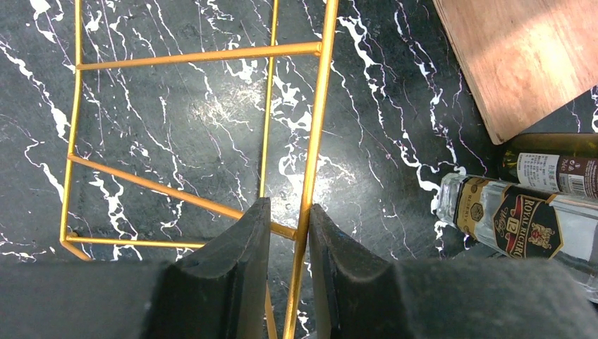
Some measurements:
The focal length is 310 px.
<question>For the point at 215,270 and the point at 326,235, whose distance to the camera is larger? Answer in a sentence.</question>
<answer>Between the point at 326,235 and the point at 215,270, the one that lies farther from the camera is the point at 326,235.</answer>
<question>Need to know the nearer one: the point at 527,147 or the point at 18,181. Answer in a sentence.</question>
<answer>Measured from the camera, the closer of the point at 527,147 and the point at 18,181 is the point at 18,181.</answer>
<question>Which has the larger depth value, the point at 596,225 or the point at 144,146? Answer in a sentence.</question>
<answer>Of the two, the point at 596,225 and the point at 144,146, the farther is the point at 144,146.</answer>
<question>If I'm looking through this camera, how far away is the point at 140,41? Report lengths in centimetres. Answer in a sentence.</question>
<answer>The depth at the point at 140,41 is 30.3 cm.</answer>
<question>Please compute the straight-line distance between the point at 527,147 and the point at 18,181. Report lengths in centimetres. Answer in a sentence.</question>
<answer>The distance separating the point at 527,147 and the point at 18,181 is roughly 55.1 cm.</answer>
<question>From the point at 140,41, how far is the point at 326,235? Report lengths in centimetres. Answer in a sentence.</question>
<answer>The straight-line distance between the point at 140,41 and the point at 326,235 is 30.2 cm.</answer>
